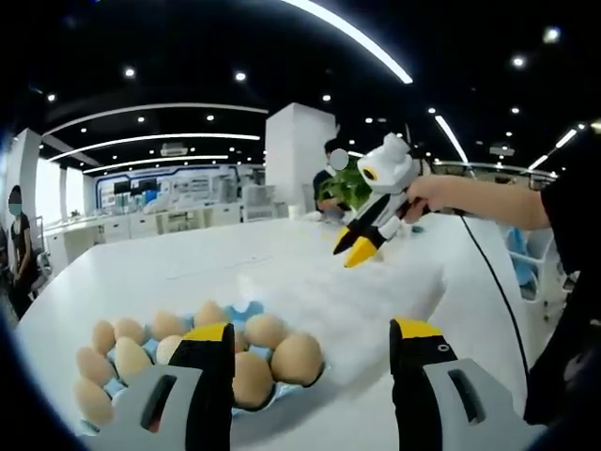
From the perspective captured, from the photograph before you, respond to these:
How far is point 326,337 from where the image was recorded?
6.83 inches

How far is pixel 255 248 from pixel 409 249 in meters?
0.466

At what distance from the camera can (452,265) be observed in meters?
0.386

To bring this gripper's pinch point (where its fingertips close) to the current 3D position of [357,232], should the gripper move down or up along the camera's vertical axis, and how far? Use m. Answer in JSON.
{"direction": "up", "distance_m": 0.047}

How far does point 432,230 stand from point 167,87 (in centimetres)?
393.6

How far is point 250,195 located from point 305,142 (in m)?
1.443

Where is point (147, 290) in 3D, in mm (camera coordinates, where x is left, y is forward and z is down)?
(314, 286, 118)

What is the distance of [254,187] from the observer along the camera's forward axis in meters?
2.972

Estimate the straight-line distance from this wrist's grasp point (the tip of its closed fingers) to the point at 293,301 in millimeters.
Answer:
128

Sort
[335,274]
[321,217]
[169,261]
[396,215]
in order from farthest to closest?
[321,217], [169,261], [335,274], [396,215]

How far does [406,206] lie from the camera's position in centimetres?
26.7

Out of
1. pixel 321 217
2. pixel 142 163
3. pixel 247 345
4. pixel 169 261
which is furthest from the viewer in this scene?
pixel 142 163

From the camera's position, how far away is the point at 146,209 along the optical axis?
6.367 ft

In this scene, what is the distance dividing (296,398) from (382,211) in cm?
26.0

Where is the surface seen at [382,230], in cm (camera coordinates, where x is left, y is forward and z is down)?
(-10.3, 26.1, 0.0)

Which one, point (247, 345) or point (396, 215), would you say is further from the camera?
point (396, 215)

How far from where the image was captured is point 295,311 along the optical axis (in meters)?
0.221

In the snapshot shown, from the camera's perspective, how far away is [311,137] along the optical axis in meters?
3.452

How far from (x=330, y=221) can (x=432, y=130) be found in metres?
4.866

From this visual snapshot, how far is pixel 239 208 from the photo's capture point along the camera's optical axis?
9.143 ft

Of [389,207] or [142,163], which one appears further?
[142,163]

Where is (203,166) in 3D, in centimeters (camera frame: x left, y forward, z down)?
(340.9, 564.8, -207.6)

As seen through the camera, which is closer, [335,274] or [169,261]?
[335,274]

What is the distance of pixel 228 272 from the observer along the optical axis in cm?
41.0

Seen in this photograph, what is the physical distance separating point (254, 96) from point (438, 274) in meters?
3.966

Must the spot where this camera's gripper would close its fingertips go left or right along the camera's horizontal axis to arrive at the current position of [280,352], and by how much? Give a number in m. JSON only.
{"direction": "left", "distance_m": 0.019}

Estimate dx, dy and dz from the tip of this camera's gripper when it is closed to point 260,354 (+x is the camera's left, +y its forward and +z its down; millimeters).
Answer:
(38, 18, 55)
